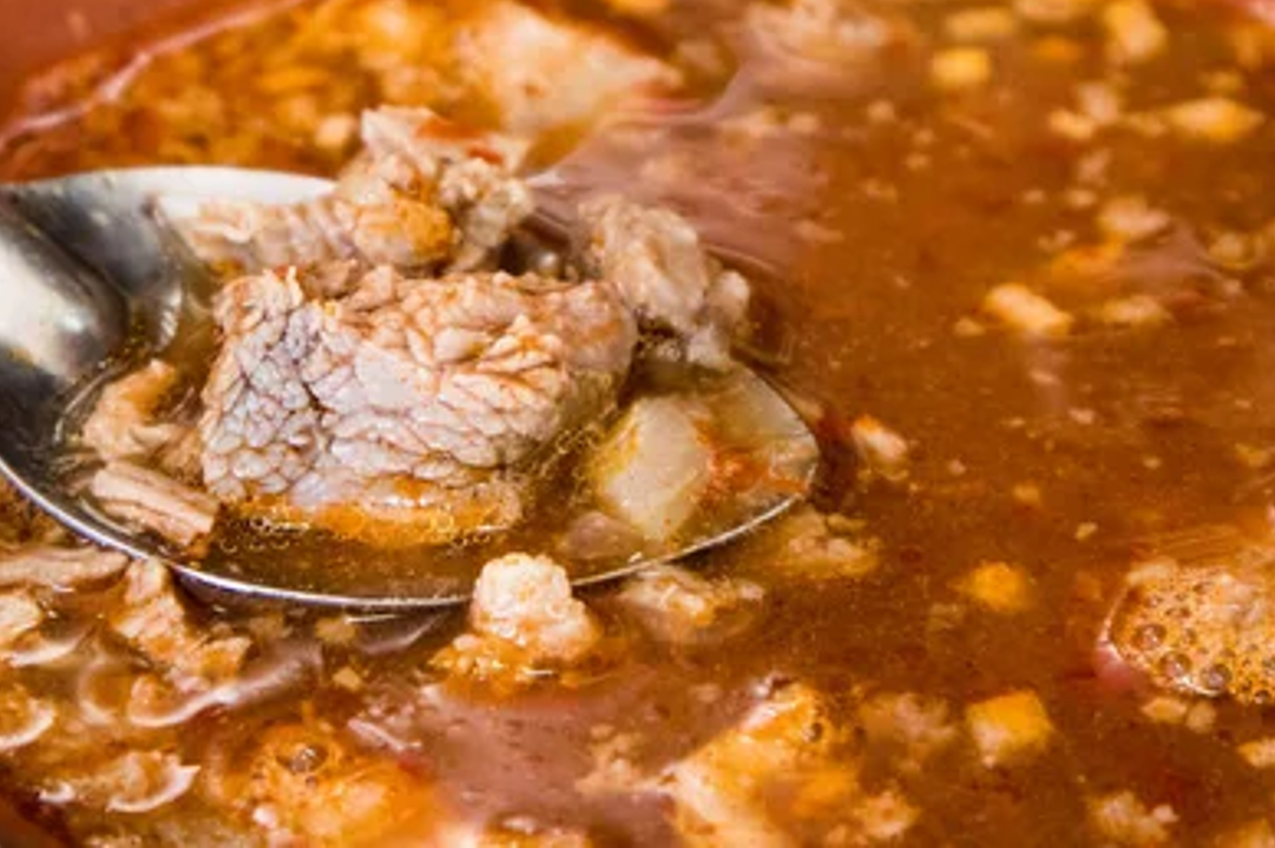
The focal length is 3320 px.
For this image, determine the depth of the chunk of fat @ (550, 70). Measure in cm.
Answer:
30.5
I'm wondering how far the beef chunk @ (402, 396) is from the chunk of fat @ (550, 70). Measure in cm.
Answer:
5.3
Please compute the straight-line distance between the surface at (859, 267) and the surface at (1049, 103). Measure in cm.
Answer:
3.1
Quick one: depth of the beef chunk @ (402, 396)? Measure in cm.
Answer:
26.1
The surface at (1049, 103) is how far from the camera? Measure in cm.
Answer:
30.0
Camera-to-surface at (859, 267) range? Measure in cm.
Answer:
28.1
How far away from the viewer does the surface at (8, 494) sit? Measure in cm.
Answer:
26.4
